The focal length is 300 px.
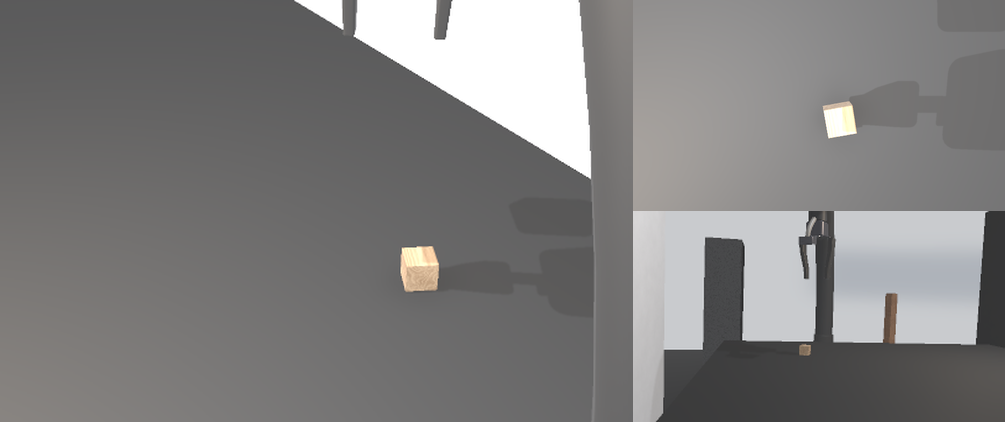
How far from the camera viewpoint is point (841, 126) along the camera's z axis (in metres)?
0.31

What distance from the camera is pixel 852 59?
1.090ft

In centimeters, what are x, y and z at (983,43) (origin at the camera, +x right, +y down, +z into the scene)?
(17.5, -6.5, 33.2)

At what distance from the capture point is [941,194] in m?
0.36

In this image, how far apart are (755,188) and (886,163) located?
0.16 metres

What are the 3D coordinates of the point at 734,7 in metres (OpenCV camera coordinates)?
(-0.089, -0.102, 0.321)

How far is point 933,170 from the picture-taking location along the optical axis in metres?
0.35

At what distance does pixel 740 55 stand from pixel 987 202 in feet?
1.09

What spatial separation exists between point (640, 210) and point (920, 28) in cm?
38.4

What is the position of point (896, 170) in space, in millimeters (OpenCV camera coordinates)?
(90, 76, 354)

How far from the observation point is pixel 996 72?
338 millimetres

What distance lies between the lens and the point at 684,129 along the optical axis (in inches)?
13.41

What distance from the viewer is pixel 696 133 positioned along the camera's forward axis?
0.34 metres

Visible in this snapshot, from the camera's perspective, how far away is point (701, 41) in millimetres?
326

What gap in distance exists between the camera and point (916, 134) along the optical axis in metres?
0.35
